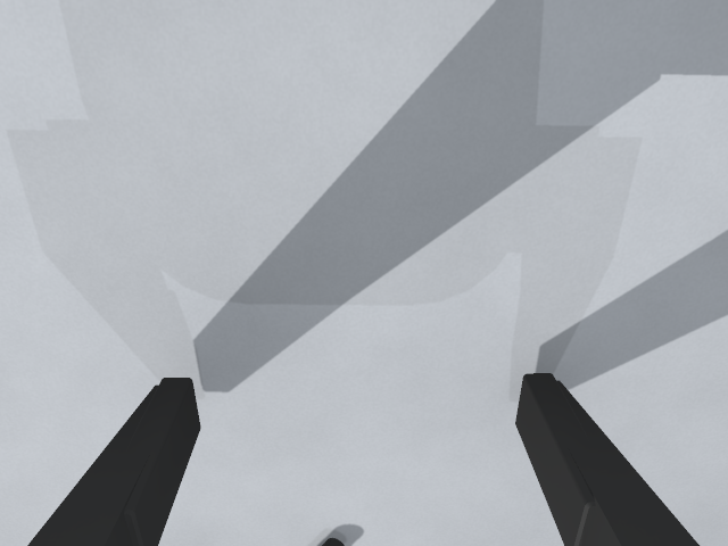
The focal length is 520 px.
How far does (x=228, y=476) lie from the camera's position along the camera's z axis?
14.5cm

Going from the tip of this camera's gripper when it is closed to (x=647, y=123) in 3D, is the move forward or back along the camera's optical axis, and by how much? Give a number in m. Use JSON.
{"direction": "back", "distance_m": 0.023}

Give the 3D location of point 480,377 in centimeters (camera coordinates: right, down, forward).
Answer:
(2.9, 2.6, 12.9)

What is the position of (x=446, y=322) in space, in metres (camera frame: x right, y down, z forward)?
(0.019, 0.012, 0.122)

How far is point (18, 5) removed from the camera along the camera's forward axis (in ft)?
0.303

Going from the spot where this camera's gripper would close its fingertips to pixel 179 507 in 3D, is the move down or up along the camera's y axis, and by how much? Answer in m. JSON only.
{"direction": "down", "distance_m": 0.037}

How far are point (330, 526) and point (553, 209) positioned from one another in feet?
0.361

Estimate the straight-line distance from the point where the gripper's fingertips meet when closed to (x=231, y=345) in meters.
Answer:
0.033

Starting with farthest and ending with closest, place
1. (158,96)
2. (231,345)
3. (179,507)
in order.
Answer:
(179,507) > (231,345) > (158,96)

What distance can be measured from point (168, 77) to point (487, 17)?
5.9cm

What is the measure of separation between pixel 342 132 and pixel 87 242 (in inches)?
2.38

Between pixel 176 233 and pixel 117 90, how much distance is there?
1.18 inches

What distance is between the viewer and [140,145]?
0.103m

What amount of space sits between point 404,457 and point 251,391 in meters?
0.045

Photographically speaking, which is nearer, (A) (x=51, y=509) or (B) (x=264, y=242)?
(B) (x=264, y=242)

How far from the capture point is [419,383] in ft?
0.428

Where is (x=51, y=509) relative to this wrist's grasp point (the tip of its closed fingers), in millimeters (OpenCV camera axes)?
(-89, 37, 26)

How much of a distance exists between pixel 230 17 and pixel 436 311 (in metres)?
0.073

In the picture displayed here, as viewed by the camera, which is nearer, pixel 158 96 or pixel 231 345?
pixel 158 96

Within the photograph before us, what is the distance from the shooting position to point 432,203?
0.109 metres

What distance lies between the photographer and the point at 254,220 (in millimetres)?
111

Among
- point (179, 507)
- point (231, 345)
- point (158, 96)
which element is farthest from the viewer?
point (179, 507)

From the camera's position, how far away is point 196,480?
145 mm

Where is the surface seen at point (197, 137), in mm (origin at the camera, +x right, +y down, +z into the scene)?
(-33, -27, 103)

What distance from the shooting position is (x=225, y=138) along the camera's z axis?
0.338 feet

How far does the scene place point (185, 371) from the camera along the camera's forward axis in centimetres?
12.8
